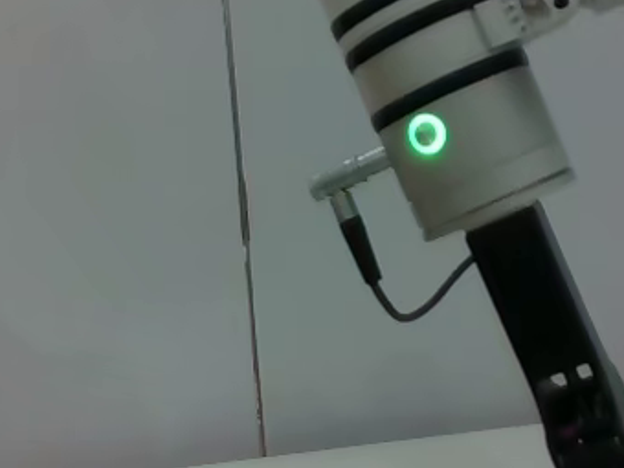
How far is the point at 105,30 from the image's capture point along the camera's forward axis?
2.466 feet

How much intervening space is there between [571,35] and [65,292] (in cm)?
40.4

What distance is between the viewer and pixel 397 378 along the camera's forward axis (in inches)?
32.72

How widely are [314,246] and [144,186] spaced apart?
13.0 cm

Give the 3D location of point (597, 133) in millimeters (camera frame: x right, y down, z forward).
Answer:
(209, -74, 825)

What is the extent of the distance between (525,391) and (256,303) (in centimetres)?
22.2

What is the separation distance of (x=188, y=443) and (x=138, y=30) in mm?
298

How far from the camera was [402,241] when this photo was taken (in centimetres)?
81.3

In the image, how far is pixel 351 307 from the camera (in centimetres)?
81.5

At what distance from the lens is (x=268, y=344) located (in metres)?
0.808

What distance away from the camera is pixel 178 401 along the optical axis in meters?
0.804

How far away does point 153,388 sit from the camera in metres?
0.799

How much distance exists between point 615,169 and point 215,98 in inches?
11.87

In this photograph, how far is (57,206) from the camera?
30.18 inches

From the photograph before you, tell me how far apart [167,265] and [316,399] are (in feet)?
0.494

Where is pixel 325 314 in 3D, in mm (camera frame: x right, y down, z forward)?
(10, 59, 812)

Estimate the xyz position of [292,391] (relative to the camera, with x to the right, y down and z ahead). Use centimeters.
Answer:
(-1.4, 11.7, 81.8)

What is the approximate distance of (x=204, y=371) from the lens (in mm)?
804
